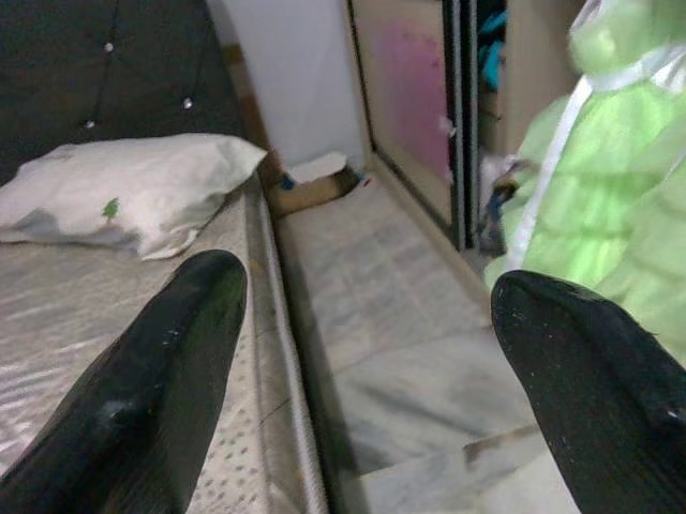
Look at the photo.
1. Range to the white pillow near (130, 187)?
877 mm
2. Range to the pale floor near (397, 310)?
1212 mm
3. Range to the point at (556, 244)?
774 mm
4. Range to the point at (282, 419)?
558 mm
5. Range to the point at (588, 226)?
737 mm
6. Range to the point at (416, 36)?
1056 mm
